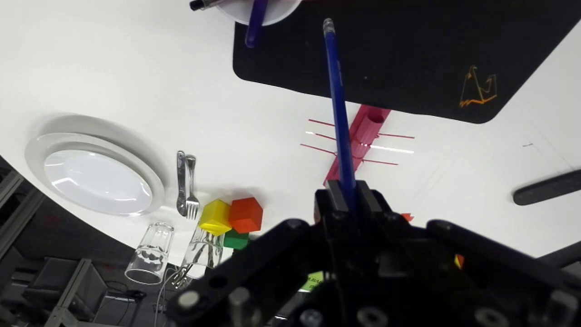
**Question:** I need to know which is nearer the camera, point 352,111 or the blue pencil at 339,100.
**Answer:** Of point 352,111 and the blue pencil at 339,100, the shallower in depth is the blue pencil at 339,100.

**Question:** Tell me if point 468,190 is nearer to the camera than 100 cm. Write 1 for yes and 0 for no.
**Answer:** 1

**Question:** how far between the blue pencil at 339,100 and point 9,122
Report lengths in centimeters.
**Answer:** The estimated distance from point 9,122 to the blue pencil at 339,100 is 58.3 cm.

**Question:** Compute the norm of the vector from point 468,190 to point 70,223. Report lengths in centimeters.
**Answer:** From point 468,190 to point 70,223 it is 269.4 cm.

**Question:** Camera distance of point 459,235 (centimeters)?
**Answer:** Measured from the camera, point 459,235 is 11.6 cm away.

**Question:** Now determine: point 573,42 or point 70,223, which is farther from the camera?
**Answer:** Between point 573,42 and point 70,223, the more distant from the lens is point 70,223.

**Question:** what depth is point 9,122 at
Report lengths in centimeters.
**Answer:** Point 9,122 sits 52.8 cm from the camera.

